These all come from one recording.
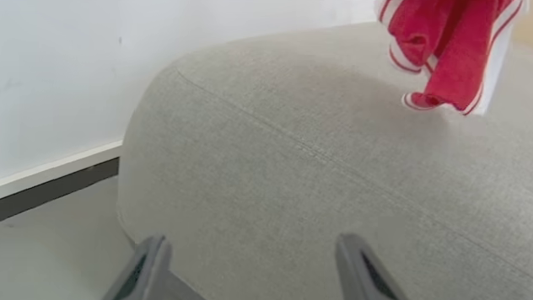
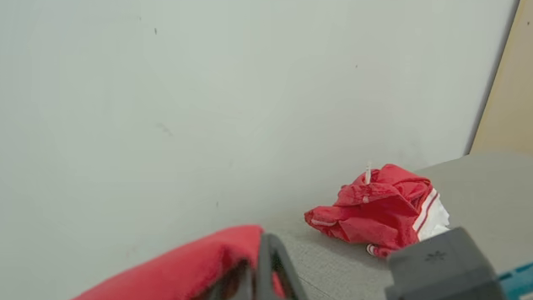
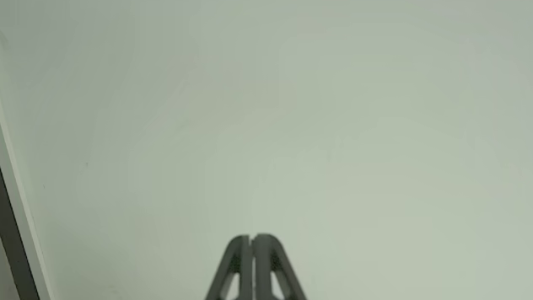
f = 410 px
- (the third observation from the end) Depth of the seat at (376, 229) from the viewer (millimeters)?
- The seat at (376, 229) sits 337 mm from the camera.
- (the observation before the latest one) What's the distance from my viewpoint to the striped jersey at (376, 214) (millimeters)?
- The distance from the camera to the striped jersey at (376, 214) is 540 mm.
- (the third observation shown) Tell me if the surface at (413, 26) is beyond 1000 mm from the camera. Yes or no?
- no
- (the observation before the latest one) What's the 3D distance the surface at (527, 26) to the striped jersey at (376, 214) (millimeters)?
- The Euclidean distance from the surface at (527, 26) to the striped jersey at (376, 214) measures 1250 mm.
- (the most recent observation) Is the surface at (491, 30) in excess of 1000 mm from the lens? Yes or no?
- no
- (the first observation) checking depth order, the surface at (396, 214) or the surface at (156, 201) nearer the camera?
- Measured from the camera, the closer of the surface at (396, 214) and the surface at (156, 201) is the surface at (396, 214).
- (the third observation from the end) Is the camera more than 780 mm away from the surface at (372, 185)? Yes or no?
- no
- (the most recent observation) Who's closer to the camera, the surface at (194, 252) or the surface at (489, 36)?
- Of the surface at (194, 252) and the surface at (489, 36), the one in front from the camera's view is the surface at (489, 36).
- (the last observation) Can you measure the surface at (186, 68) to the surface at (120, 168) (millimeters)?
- The surface at (120, 168) lies at a distance from the surface at (186, 68) of about 205 mm.
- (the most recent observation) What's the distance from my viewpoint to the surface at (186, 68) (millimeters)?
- The camera sees the surface at (186, 68) at a depth of 643 mm.
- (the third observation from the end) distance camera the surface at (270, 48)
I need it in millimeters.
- The distance between the lens and the surface at (270, 48) is 496 mm.
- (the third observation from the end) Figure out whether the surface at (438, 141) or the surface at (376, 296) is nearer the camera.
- Of the surface at (376, 296) and the surface at (438, 141), the one in front from the camera's view is the surface at (376, 296).
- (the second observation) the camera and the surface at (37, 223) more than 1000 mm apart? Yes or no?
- no
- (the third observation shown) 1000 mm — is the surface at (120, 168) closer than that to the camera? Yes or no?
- yes
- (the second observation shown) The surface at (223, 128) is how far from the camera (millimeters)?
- The z-distance from the camera to the surface at (223, 128) is 832 mm.
